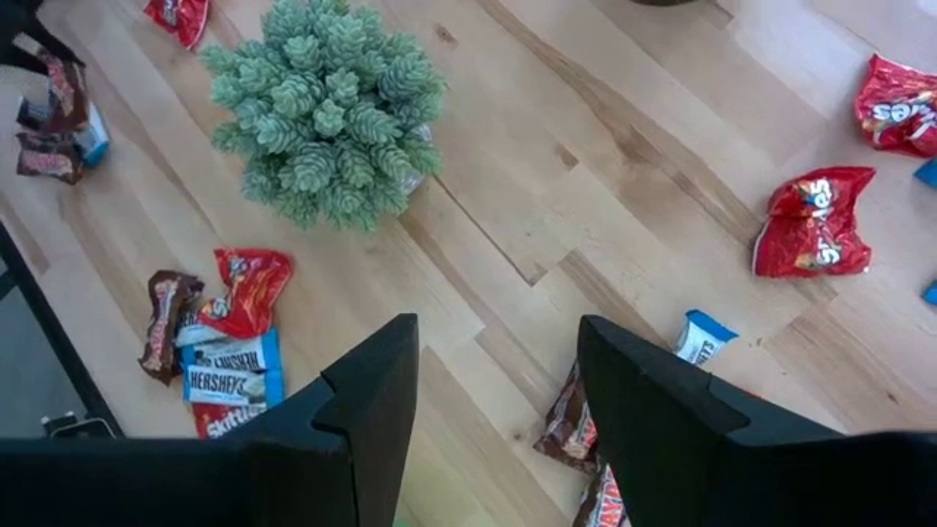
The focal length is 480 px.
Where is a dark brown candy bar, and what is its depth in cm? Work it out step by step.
Location: (173, 287)
Opposite edges: (150, 375), (179, 272)
Size in the image = √((179 - 150)² + (375 - 272)²) = 107 px
Physical size ≈ 9.0 cm
Distance from the camera = focal length × physical size / size in the image = 480 × 9.0 / 107 = 40.4 cm
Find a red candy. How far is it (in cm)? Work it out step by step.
Location: (896, 104)
Opposite edges: (891, 150), (906, 67)
Size in the image = √((906 - 891)² + (150 - 67)²) = 84 px
Physical size ≈ 5.4 cm
Distance from the camera = focal length × physical size / size in the image = 480 × 5.4 / 84 = 30.9 cm
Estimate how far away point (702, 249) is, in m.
0.32
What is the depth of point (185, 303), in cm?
41.2
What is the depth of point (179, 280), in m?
0.41
